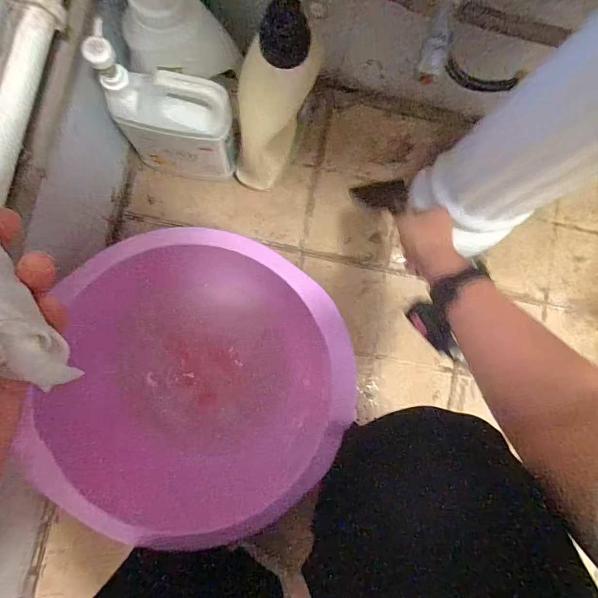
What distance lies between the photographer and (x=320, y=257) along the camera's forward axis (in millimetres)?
632

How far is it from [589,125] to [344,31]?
363 mm

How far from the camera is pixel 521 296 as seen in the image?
2.180 feet

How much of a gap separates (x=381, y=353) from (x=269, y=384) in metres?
0.198

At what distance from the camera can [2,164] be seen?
1.035 ft

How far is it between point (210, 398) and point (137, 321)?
15.3 cm

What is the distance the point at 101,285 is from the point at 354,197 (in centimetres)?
41.1

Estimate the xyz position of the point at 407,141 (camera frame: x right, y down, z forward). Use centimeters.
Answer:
(18.8, -27.1, 65.7)

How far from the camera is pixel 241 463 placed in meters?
0.547

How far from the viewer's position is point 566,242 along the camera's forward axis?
0.675 meters

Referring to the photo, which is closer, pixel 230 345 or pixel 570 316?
pixel 230 345

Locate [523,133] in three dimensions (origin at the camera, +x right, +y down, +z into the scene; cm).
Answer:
(24.1, -17.7, 40.7)

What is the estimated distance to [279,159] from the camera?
0.571m

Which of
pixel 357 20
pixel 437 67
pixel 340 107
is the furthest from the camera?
pixel 340 107

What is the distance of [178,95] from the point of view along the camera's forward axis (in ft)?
1.379

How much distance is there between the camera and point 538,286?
26.40 inches

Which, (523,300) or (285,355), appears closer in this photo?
(285,355)

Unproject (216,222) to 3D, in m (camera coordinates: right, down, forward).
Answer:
(-0.133, -0.124, 0.613)

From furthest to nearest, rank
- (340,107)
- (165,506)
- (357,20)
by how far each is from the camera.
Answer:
(340,107) → (357,20) → (165,506)

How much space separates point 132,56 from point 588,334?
815 millimetres

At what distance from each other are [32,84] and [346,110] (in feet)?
1.513

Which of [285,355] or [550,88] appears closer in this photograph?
[550,88]

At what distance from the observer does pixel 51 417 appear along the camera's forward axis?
41.1cm
